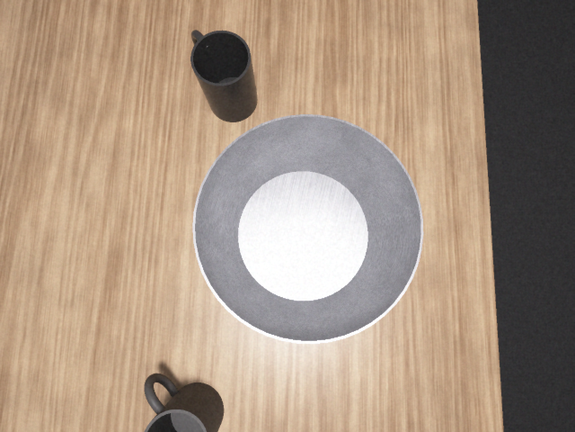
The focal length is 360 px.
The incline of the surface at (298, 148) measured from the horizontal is 72 degrees.
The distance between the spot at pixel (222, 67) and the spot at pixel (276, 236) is 9.4 inches.
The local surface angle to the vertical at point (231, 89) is 0 degrees.
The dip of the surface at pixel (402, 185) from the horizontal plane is 82 degrees.
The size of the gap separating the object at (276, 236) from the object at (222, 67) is 2.5 inches.
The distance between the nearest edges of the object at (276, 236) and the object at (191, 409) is 4.2 inches.
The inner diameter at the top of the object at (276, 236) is 9.2 inches.
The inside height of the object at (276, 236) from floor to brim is 4.3 inches.
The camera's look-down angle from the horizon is 81 degrees.
